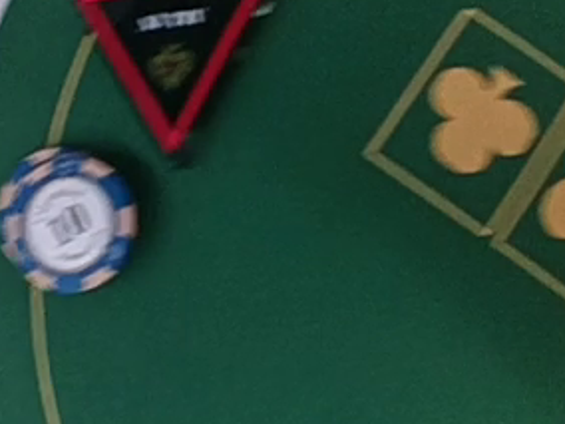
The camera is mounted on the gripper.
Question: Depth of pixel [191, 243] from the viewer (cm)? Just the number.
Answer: 20.3

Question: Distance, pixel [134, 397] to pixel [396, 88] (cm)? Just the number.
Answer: 12.2

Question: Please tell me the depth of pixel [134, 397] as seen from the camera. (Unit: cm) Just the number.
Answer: 20.3

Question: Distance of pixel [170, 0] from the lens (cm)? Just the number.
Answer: 19.8

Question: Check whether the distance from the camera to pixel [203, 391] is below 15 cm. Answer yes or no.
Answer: no

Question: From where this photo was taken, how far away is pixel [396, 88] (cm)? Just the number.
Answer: 19.9

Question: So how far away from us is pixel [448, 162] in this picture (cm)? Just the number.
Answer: 19.6

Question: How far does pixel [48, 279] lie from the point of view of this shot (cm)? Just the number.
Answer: 19.4

